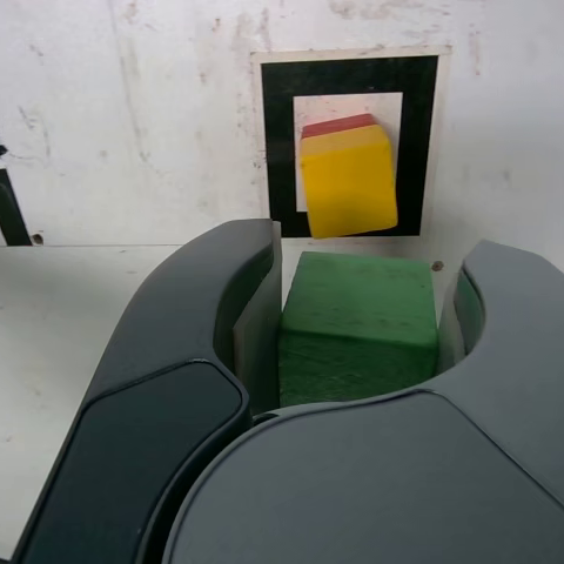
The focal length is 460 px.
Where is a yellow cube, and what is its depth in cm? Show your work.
Location: (350, 182)
Edge pixels: (303, 183), (393, 168)
Size in the image = sqrt((393 - 303)^2 + (183 - 168)^2) = 91 px
Real size: about 4.4 cm
Depth = focal length * real size / size in the image = 460 * 4.4 / 91 = 22.2 cm
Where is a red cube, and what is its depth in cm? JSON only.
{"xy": [337, 123], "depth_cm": 25.5}
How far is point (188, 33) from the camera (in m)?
0.252
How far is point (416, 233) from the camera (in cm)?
29.7
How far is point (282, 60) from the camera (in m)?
0.254
